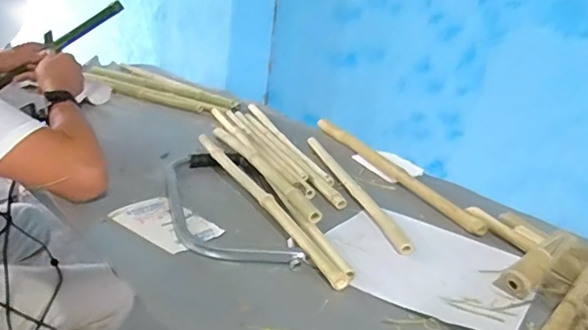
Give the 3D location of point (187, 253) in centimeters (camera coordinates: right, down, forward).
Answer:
(-13.9, 11.5, 66.6)

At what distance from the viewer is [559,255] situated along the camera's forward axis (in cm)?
69.8

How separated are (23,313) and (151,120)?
1.536 ft

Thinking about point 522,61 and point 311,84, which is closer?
point 522,61

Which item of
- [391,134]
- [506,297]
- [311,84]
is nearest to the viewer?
[506,297]

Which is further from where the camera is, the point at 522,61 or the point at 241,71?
the point at 241,71

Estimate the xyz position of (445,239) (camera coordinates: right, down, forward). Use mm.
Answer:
(234, 115, 789)

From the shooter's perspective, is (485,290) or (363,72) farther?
(363,72)

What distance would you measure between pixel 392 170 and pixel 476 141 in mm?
603

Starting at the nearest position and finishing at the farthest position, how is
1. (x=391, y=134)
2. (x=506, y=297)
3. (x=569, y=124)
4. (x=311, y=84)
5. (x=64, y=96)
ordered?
1. (x=506, y=297)
2. (x=64, y=96)
3. (x=569, y=124)
4. (x=391, y=134)
5. (x=311, y=84)

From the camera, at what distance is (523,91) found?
4.455 ft

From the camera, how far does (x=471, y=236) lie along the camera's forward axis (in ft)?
2.642

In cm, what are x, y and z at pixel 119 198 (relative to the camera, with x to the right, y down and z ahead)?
(-27.1, 5.2, 79.6)

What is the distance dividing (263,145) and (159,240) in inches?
15.72

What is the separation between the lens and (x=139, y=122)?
1.136 m

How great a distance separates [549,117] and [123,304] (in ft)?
3.851

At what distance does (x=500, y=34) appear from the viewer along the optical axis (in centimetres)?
137.3

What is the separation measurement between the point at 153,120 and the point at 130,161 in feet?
0.797

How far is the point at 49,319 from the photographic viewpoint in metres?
1.030

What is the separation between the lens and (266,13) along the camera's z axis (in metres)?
1.954

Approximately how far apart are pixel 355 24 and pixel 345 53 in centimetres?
14.7

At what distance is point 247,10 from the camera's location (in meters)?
1.955

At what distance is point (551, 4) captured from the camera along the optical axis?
128.3cm
